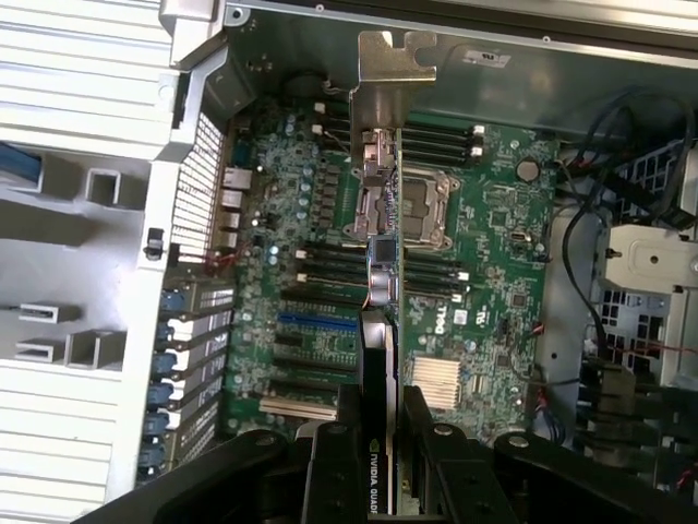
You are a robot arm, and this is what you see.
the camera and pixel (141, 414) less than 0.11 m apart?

Nope

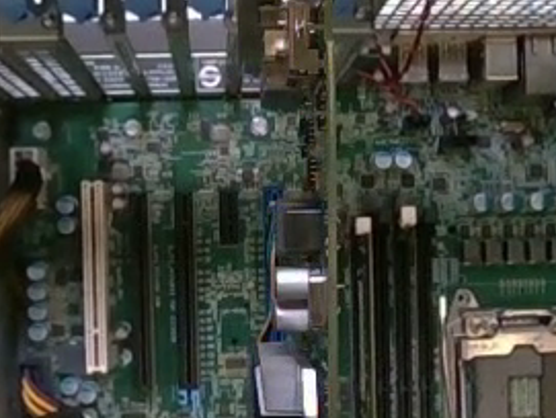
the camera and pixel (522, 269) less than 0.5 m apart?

Yep

